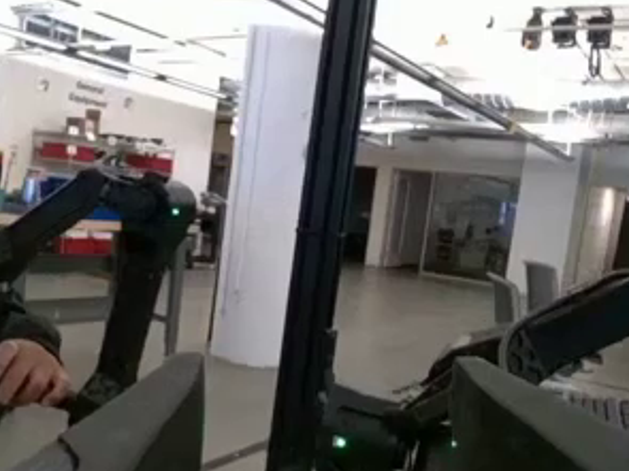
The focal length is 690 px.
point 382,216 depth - 5.420 meters
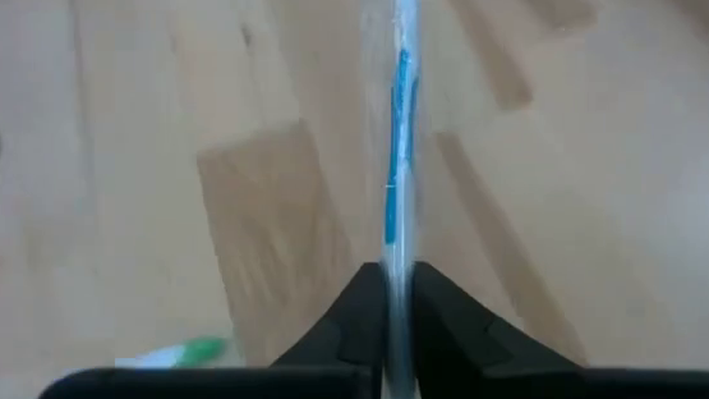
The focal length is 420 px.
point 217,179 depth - 0.164 meters
